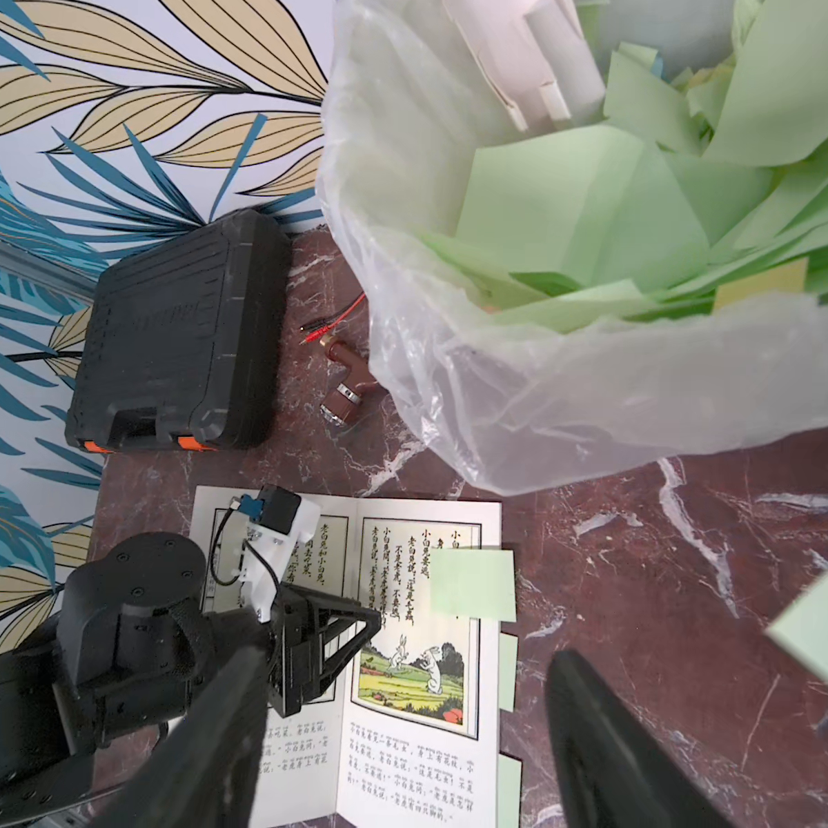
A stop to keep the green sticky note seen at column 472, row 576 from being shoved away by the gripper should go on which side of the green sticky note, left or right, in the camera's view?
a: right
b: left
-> a
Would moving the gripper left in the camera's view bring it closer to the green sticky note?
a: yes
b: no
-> b
